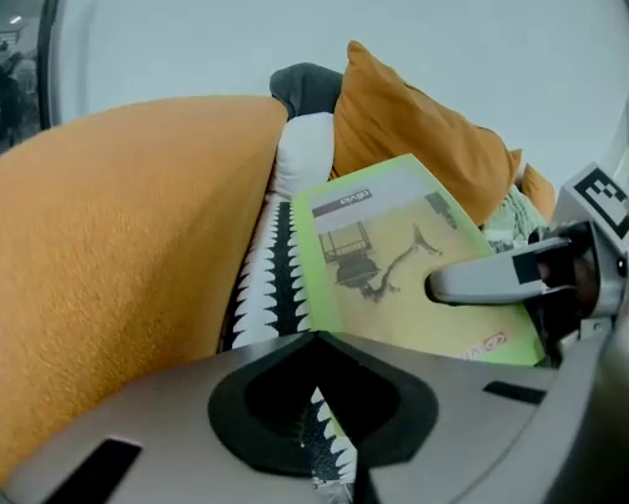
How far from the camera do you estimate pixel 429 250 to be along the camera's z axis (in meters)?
0.140

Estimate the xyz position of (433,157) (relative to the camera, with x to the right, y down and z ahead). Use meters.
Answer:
(0.238, -0.185, 0.310)

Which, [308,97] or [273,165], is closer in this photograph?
[273,165]

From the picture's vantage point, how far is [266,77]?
387 mm

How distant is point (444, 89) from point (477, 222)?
0.442m

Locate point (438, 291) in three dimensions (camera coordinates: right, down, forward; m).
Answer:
(0.083, 0.027, 0.113)

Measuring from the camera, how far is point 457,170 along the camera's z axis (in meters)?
0.313

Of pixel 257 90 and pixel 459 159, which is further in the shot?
pixel 257 90

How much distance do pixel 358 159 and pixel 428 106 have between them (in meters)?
0.182

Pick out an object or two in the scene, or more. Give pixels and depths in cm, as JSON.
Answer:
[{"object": "orange pillow", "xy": [409, 136], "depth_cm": 29.6}]

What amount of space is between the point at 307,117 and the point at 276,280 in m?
0.330

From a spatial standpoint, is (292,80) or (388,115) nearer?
(388,115)

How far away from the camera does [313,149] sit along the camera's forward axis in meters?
0.321

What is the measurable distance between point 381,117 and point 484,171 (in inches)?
10.27

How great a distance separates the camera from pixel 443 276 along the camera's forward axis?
4.45 inches

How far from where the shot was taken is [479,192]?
0.329 meters

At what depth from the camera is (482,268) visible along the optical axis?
99 mm

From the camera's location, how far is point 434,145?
0.295 meters
